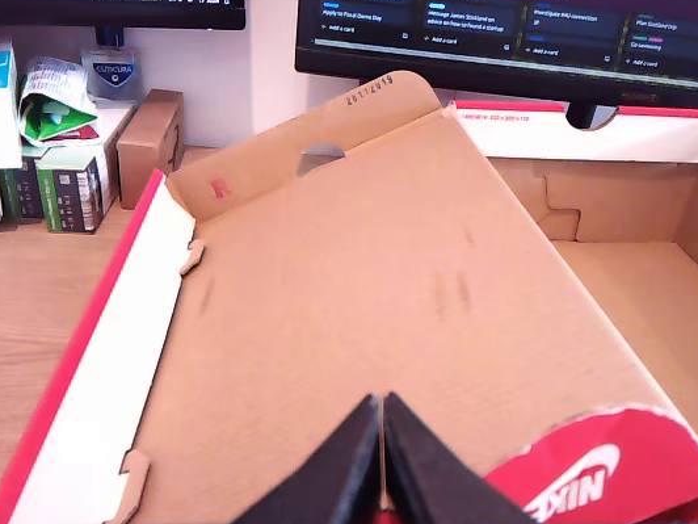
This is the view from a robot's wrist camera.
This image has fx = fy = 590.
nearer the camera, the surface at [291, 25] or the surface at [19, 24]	the surface at [19, 24]
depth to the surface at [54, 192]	42 cm
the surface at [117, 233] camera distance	45 cm
